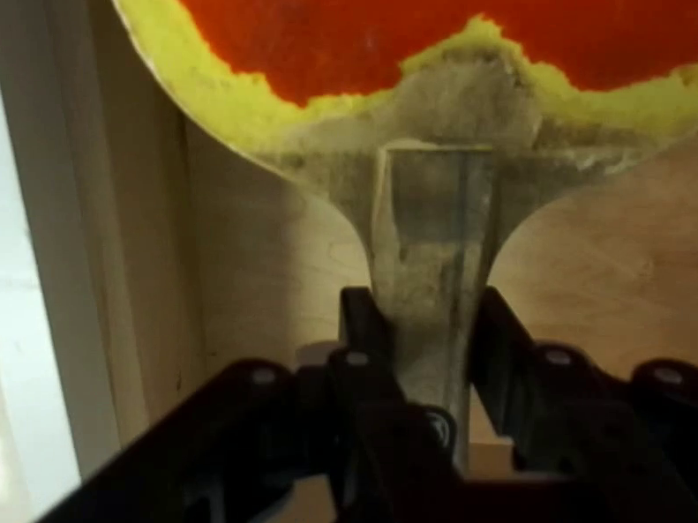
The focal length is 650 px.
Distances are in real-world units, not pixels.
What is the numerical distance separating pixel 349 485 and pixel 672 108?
0.290 ft

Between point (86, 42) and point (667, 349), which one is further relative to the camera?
point (667, 349)

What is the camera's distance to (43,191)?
0.174 meters

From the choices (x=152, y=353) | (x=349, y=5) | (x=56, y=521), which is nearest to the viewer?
(x=56, y=521)

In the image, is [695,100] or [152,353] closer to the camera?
[695,100]

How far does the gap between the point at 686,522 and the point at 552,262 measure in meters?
0.241

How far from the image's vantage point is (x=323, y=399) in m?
0.121

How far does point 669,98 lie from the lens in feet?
0.397

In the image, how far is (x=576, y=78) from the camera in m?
0.119

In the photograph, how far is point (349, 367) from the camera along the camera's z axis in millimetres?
124

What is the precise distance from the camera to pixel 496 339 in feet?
0.484

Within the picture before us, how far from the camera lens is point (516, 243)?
30.9 centimetres

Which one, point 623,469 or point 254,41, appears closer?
point 623,469

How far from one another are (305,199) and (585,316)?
14.9 cm

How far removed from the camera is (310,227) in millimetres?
302

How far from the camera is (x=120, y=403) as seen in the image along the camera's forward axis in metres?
0.224

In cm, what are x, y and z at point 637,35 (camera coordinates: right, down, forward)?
(4.9, -3.9, 11.5)

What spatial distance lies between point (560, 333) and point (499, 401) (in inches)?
7.78

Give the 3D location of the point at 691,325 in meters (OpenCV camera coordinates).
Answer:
(0.165, 0.031, 0.327)

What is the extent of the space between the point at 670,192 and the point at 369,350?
8.58 inches

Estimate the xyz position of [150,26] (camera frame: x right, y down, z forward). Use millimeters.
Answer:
(-36, -43, 114)

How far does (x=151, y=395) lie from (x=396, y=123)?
0.172 m

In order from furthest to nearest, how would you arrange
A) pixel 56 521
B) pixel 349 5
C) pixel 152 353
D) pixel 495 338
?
1. pixel 152 353
2. pixel 495 338
3. pixel 349 5
4. pixel 56 521
